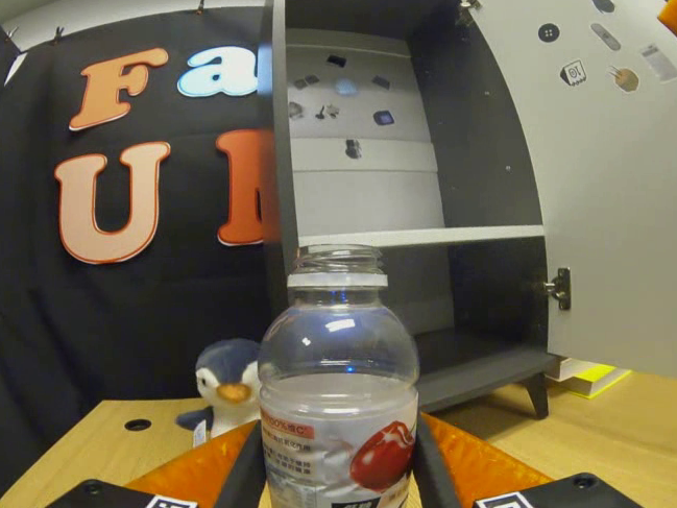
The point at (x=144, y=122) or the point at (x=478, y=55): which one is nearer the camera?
The nearer one is the point at (x=478, y=55).
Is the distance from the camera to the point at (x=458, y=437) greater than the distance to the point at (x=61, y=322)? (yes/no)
No.
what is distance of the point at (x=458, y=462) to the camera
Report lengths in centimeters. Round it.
I'd estimate 9 centimeters.
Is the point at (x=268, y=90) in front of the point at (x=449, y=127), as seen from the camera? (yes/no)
Yes.
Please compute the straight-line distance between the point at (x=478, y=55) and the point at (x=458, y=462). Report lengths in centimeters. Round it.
Close to 65 centimeters.
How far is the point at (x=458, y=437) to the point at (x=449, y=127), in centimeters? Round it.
roughly 63 centimeters
